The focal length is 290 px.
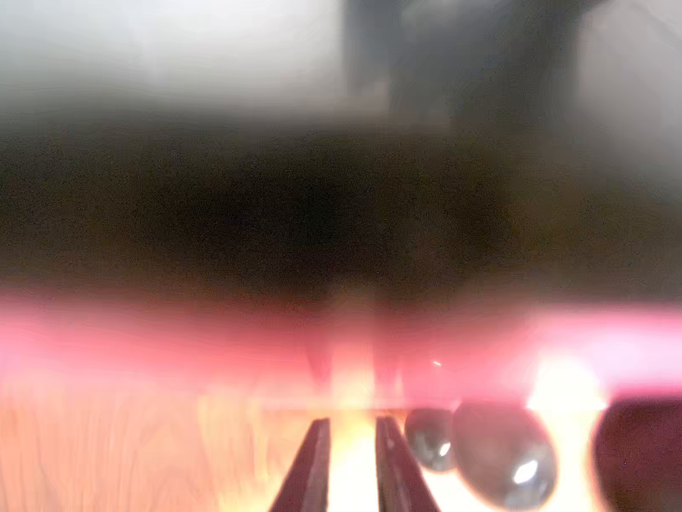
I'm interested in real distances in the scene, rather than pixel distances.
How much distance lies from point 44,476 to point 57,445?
0.043 feet

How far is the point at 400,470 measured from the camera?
0.067 meters

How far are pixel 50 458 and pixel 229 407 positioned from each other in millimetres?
93

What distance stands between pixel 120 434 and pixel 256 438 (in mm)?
74

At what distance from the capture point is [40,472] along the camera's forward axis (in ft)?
0.515

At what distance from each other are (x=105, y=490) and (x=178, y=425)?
4.1cm

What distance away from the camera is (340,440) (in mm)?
161

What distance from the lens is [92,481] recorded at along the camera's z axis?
15.5 cm

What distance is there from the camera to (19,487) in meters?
0.155

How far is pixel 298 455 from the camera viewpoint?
0.246ft

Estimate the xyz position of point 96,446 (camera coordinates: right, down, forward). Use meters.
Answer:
(-0.132, 0.097, 0.161)

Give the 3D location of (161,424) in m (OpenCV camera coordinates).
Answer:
(-0.100, 0.088, 0.165)

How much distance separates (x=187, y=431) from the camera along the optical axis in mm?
164

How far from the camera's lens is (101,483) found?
0.155m

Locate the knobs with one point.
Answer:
(506, 452)
